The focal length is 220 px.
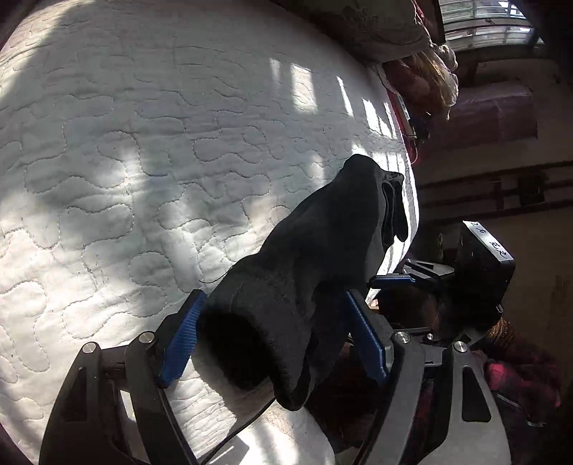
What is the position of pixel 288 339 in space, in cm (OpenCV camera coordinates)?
(0.7, 5.5, 10.7)

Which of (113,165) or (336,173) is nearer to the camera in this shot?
(113,165)

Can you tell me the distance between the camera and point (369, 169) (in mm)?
234

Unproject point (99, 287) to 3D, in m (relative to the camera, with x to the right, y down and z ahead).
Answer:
(-0.068, 0.020, 0.063)

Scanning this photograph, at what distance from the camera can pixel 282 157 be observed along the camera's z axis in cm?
15.7

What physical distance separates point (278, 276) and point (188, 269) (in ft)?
0.156

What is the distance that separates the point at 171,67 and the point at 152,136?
5.7cm

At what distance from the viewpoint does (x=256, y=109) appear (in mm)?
143

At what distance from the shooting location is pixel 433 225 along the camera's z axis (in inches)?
72.59

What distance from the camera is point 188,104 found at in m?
0.104

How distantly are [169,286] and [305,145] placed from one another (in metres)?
0.155

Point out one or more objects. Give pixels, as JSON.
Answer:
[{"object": "leg cuff", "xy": [251, 340]}]

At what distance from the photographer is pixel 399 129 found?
578 mm

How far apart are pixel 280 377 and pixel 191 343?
0.170 ft

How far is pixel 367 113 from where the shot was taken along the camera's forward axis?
334 millimetres

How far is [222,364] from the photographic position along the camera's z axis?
0.349ft

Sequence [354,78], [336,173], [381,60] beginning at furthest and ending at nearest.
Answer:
[381,60] → [354,78] → [336,173]

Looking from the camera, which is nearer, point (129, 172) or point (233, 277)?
point (129, 172)
